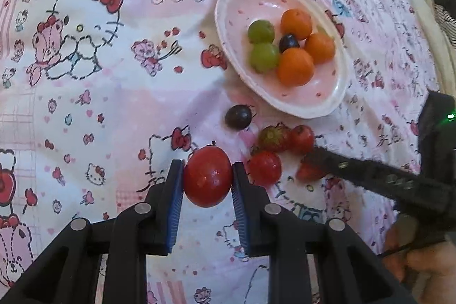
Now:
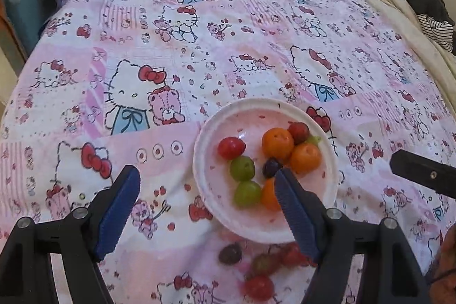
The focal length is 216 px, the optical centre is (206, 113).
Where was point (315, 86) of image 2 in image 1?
[332, 0]
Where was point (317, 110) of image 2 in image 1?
[334, 16]
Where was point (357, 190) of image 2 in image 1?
[361, 101]
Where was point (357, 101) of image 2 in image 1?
[369, 30]
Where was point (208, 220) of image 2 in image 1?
[221, 69]
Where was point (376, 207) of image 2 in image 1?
[375, 128]
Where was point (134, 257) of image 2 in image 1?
[128, 96]
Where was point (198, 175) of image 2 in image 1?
[219, 20]
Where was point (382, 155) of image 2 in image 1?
[382, 86]
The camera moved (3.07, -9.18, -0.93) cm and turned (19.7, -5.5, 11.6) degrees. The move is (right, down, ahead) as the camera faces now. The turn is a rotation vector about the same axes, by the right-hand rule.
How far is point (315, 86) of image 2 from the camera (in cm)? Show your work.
Match in image 1: (332, 0)
Lens distortion: too large to triangulate
Depth ≈ 34.5 cm
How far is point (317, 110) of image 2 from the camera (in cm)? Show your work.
Match in image 1: (334, 16)
Lens distortion: too large to triangulate
Depth ≈ 30.4 cm
